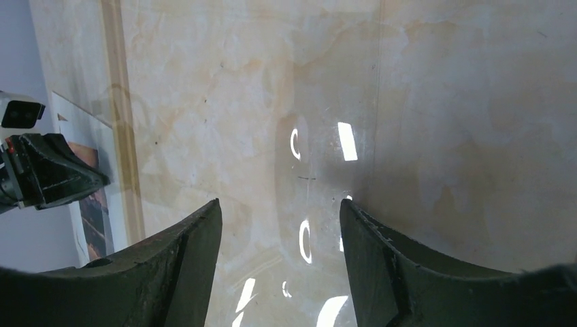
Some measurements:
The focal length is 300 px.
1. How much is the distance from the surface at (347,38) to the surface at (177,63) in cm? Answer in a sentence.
It comes to 16.2 centimeters.
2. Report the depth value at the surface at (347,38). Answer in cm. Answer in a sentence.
I'd say 13.6 centimeters.
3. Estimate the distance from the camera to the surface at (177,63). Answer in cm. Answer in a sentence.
It's 24.2 centimeters away.
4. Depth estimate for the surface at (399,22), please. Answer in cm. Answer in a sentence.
I'd say 11.9 centimeters.
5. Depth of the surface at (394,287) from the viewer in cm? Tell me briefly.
Roughly 7.7 centimeters from the viewpoint.
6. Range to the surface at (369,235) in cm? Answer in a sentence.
I'd say 9.9 centimeters.
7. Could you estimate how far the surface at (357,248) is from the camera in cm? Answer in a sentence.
It's roughly 11.4 centimeters from the lens.
